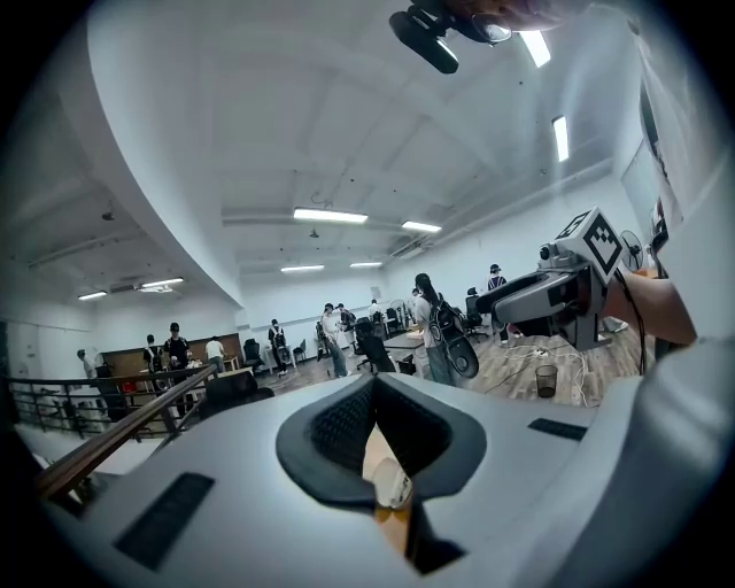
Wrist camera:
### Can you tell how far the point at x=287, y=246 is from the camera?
Around 4.50 m.

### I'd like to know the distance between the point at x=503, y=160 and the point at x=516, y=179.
The distance is about 0.76 m.

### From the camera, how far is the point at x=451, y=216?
Estimated at 4.31 m.

